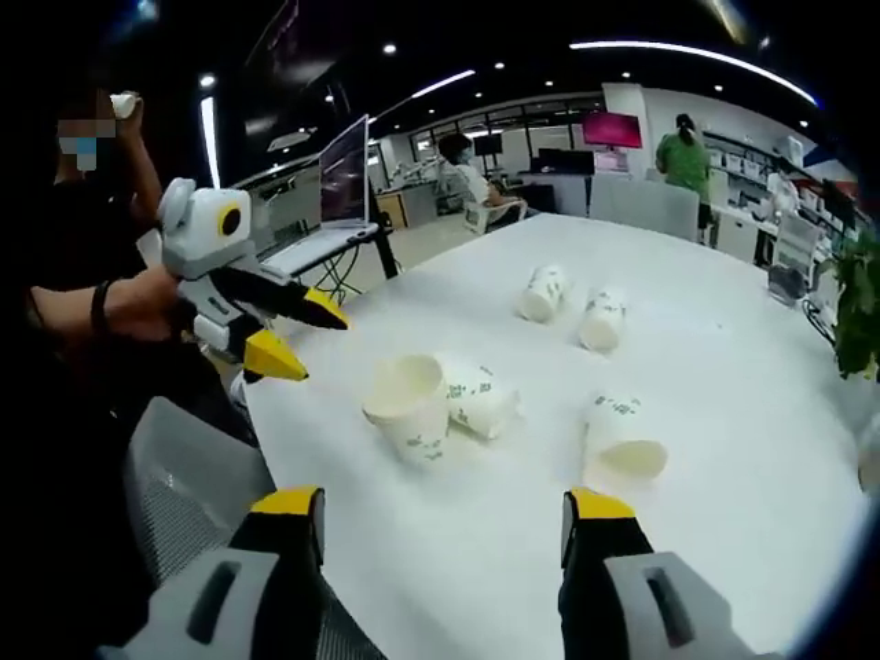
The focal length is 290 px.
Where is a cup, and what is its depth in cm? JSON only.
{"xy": [404, 406], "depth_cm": 23.1}
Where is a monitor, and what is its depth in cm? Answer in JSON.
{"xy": [344, 158], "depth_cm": 53.3}
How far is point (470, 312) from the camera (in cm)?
49.6
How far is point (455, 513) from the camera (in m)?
0.23
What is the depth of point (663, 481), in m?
0.19
